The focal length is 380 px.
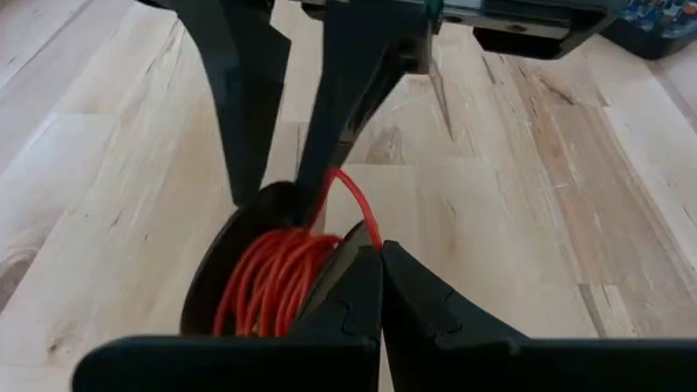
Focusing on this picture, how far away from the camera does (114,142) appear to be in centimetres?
21.9

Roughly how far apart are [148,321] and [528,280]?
0.547 ft

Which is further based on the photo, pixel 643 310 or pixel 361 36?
pixel 643 310

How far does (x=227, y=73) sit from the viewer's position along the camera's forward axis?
0.127m

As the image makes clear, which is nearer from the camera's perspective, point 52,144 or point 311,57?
point 52,144

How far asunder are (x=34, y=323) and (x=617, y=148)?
1.014ft

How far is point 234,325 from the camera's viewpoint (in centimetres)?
11.9

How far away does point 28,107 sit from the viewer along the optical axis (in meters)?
0.236

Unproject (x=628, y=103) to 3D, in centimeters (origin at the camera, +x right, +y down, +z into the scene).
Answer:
(18.5, -6.1, 24.9)

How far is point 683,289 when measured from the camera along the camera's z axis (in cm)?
17.0

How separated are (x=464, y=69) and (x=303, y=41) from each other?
120mm

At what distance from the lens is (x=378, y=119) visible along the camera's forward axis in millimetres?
234

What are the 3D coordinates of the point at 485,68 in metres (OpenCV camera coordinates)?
(0.098, -0.091, 0.270)

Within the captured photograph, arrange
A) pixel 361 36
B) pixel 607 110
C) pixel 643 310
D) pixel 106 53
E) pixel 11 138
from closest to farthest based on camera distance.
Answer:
pixel 361 36 < pixel 643 310 < pixel 11 138 < pixel 607 110 < pixel 106 53

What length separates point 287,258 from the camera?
0.122 metres

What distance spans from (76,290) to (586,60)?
34.6 centimetres

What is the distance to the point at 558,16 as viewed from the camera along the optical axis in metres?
0.109

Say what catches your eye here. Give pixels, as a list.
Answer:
- red cord (367,219)
